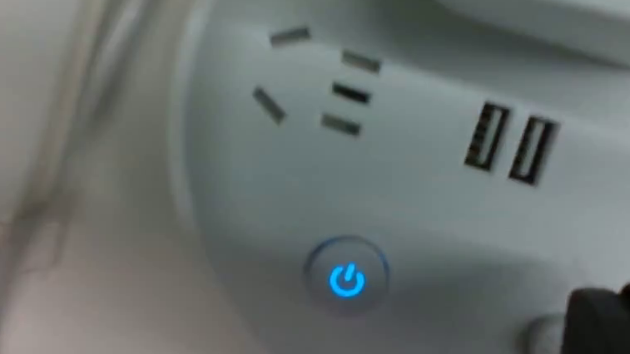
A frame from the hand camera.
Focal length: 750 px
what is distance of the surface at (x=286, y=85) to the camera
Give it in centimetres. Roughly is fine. I'd say 14 cm.
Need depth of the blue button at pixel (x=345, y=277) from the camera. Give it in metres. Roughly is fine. 0.15 m.
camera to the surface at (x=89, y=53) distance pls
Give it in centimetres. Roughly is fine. 15 cm, roughly.
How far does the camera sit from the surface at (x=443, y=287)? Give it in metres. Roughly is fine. The surface at (x=443, y=287) sits about 0.15 m away.
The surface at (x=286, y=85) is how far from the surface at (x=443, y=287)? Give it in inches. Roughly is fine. My estimate is 2 in.
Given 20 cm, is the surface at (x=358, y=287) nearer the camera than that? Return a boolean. true
